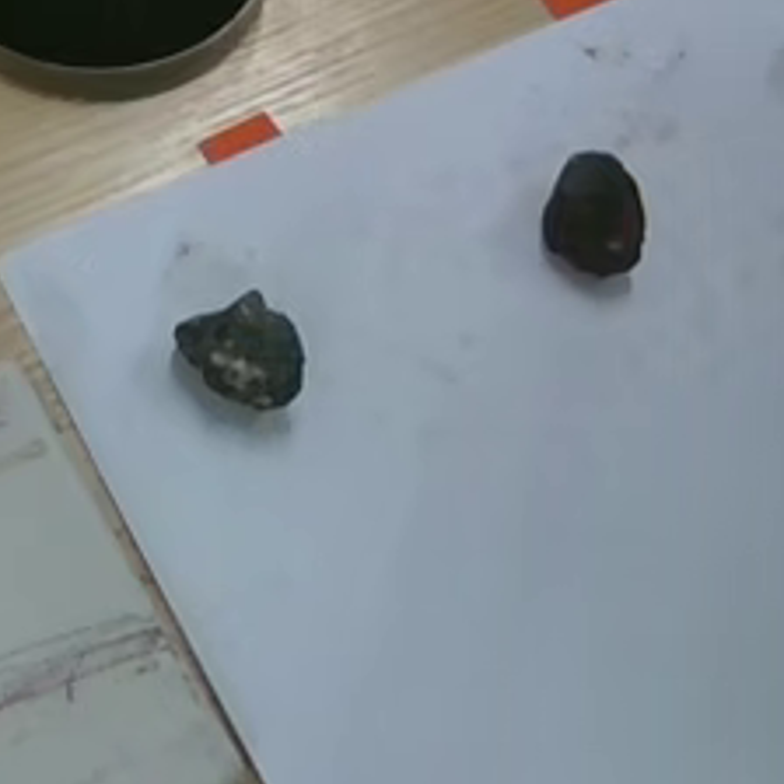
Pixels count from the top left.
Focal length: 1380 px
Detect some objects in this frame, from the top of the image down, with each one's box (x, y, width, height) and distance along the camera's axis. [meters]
- dark rock: [542, 154, 106, 126], 0.316 m
- dark rock: [175, 290, 129, 123], 0.295 m

